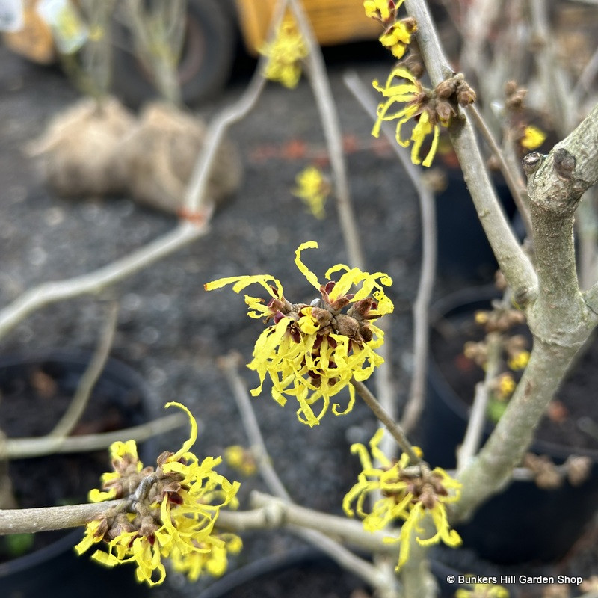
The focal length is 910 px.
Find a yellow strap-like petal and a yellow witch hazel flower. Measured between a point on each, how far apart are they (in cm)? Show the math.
Yellow strap-like petal: pixel (191, 433), depth ≈ 25.5 cm
Yellow witch hazel flower: pixel (316, 335), depth ≈ 23.5 cm
Offset across the image ≈ 4.5 cm
Depth offset = 25.5 − 23.5 = 2.0 cm
Total distance = √(offset across the image² + depth offset²) = √(4.5² + 2.0²) = 4.9 cm
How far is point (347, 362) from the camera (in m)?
0.23
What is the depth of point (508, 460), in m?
0.27
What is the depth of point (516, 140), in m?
0.29
